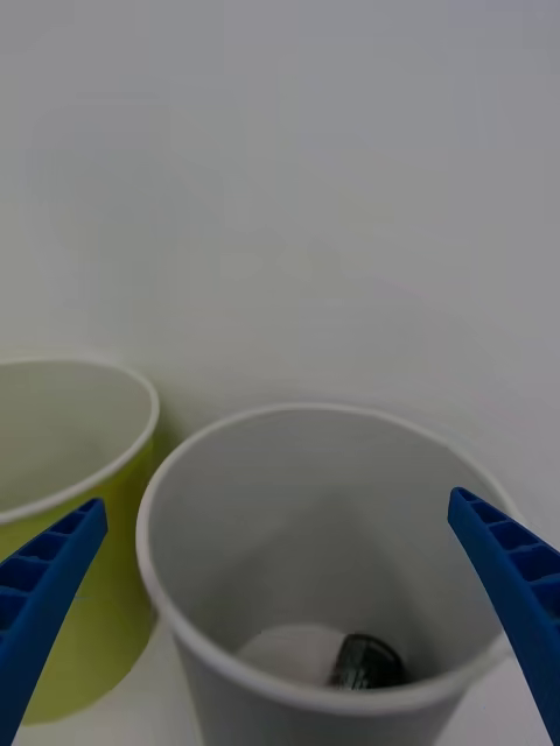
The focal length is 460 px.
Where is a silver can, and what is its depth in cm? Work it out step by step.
Pixel: (365, 662)
Endpoints: (336, 659), (404, 666)
Apparent size = sqrt((404 - 336)^2 + (666 - 659)^2) = 68 px
Actual size ≈ 5.5 cm
Distance from the camera = focal length * actual size / apparent size = 460 * 5.5 / 68 = 37.2 cm
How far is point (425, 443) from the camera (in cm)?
31.6
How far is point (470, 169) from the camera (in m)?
0.269
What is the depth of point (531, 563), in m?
0.109
